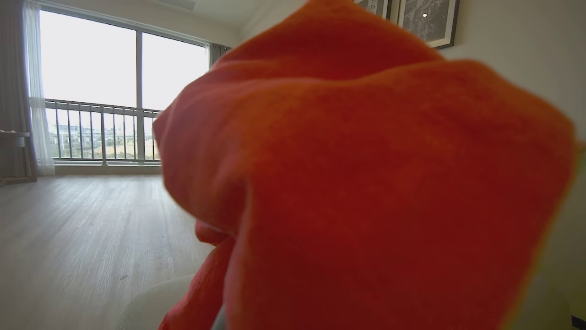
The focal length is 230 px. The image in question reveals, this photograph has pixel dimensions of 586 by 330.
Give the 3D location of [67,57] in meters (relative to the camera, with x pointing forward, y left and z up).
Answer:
(2.466, 2.588, 1.246)

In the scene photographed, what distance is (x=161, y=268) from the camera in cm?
106.7

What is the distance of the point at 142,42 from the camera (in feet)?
9.29

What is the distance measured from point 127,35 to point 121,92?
70.5cm

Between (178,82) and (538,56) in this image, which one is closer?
(538,56)

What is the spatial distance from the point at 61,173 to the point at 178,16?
2335 millimetres

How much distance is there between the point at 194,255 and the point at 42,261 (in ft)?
2.30

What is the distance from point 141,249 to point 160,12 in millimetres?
2857

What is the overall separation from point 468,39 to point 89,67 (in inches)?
145.47

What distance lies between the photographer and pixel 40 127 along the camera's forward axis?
7.546 ft

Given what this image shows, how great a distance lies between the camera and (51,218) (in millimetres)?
1458

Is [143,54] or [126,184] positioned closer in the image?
[126,184]

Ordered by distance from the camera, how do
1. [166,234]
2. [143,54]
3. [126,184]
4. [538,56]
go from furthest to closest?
[143,54]
[126,184]
[166,234]
[538,56]

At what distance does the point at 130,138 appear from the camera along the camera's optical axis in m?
2.92

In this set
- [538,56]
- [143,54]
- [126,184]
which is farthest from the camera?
[143,54]

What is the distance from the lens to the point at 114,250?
1.18 meters

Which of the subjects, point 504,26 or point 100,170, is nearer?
point 504,26

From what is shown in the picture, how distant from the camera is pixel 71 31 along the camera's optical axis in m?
2.44

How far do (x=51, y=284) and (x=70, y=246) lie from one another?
349 mm

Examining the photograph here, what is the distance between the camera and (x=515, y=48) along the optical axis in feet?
3.46

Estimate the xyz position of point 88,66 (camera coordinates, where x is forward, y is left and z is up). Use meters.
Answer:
(2.587, 2.428, 1.174)

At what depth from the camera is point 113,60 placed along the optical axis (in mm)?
2703

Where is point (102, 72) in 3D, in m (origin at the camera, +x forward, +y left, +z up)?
(2.666, 2.317, 1.129)
